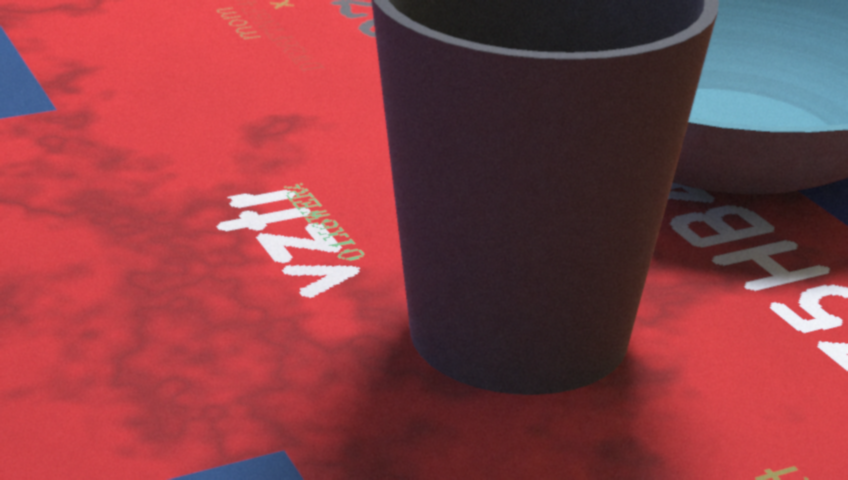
How far does the cup at (533, 174) lie from the point of view of this shot?
A) 35.0 centimeters B) 21.8 centimeters C) 8.4 centimeters D) 13.5 centimeters
-> A
I want to know how far the point at (719, 148) is from the camera.
A) 43.8 centimeters B) 94.4 centimeters
-> A
Could you check if the point at (738, 65) is closer to the camera than 40 centimeters?
A) Yes B) No
-> B
Does the point at (197, 134) lie farther from the camera than the point at (518, 362)?
A) Yes B) No
-> A
Depth reading at the point at (591, 358)?
A) 82.4 centimeters B) 38.6 centimeters
-> B
